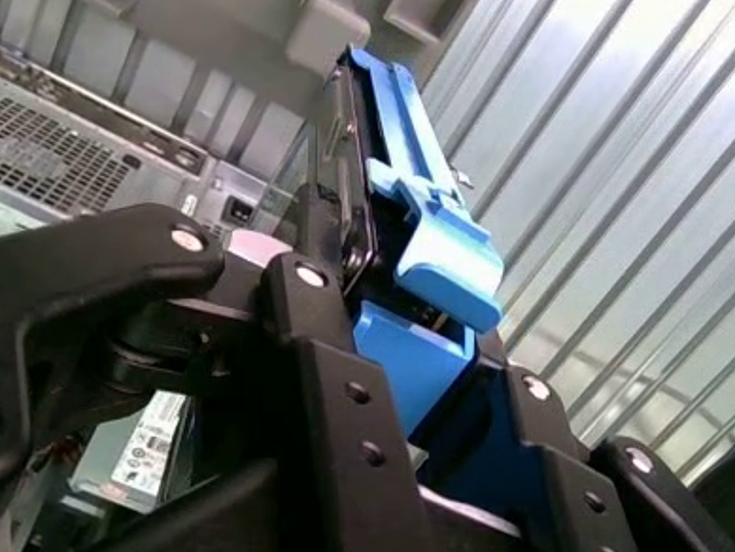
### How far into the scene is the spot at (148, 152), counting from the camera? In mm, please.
Around 424 mm.

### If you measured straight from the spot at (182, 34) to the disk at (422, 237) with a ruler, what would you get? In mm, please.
Roughly 352 mm.

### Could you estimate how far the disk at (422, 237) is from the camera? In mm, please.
About 137 mm from the camera.

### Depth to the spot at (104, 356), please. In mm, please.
Depth: 99 mm.

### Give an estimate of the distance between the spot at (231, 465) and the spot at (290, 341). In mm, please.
My estimate is 19 mm.

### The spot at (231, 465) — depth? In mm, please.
99 mm.

